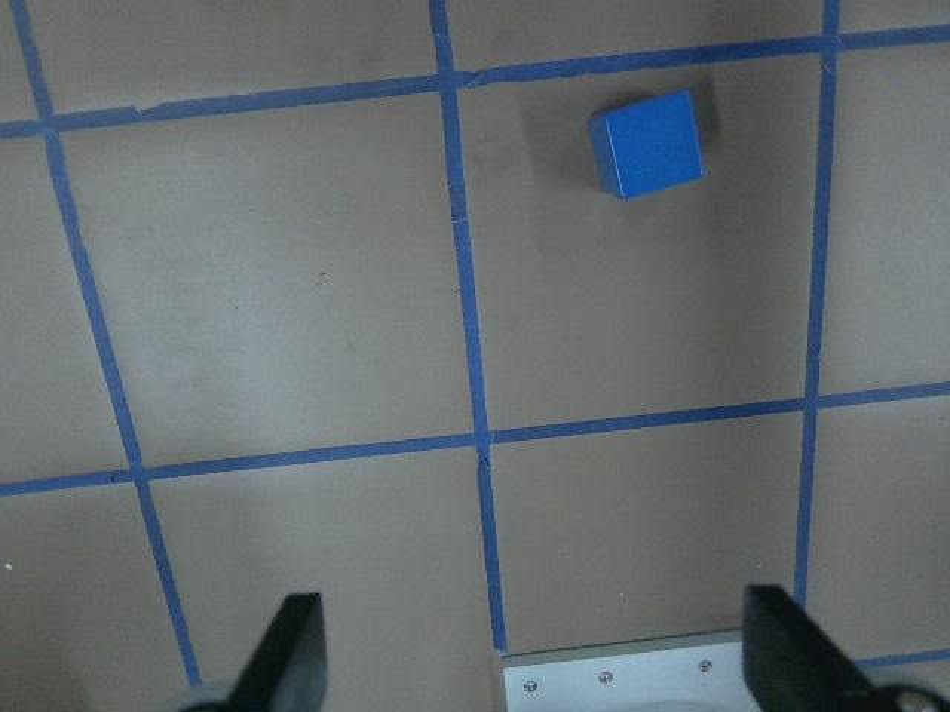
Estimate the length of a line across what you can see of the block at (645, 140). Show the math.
Real size ≈ 4.9 cm
Edges: (637, 104), (658, 190)
Apparent size = sqrt((658 - 637)^2 + (190 - 104)^2) = 89 px
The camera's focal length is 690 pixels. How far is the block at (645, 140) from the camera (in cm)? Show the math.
Depth = focal length * real size / apparent size = 690 * 4.9 / 89 = 38.0 cm
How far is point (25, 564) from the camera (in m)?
0.510
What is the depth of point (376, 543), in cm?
51.7
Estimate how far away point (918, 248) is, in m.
0.466
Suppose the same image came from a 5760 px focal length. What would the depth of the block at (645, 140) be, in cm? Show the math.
Depth = focal length * real size / apparent size = 5760 * 4.9 / 89 = 317.1 cm
